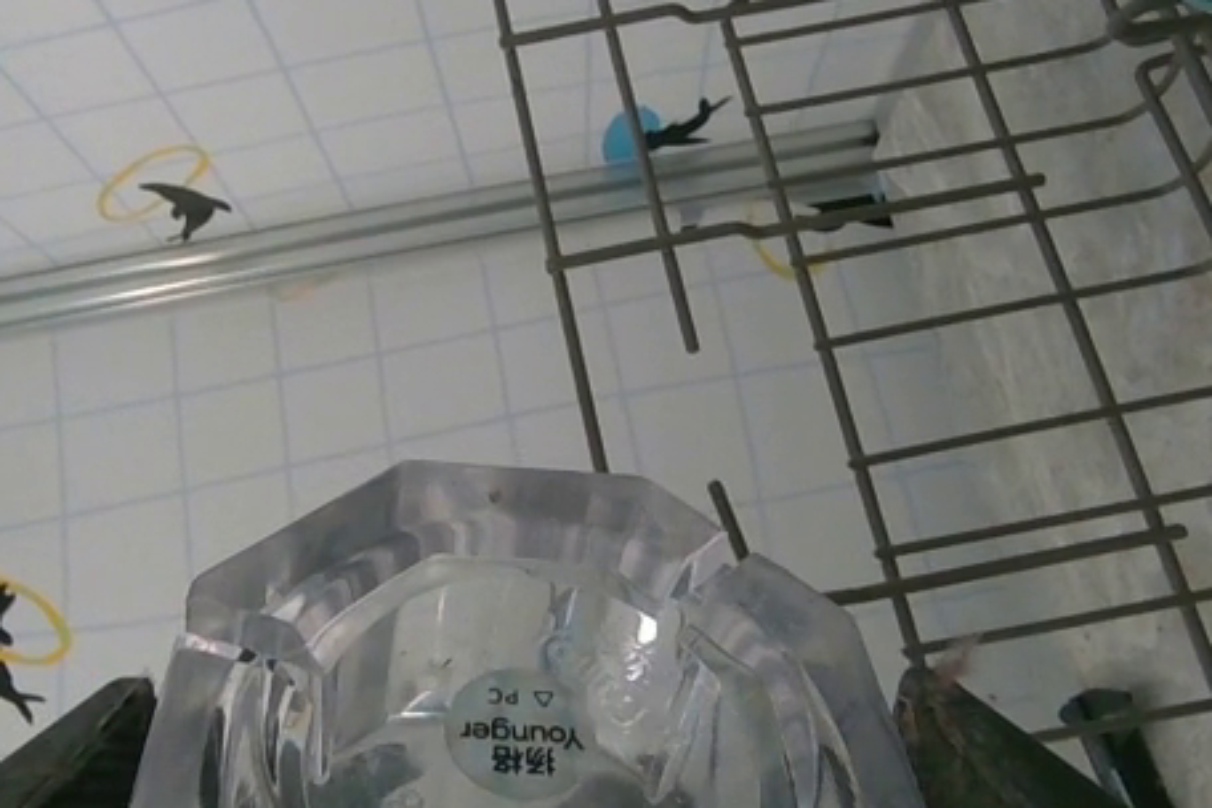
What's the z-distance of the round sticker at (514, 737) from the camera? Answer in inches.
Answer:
3.3
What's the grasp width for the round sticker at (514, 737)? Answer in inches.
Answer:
0.4
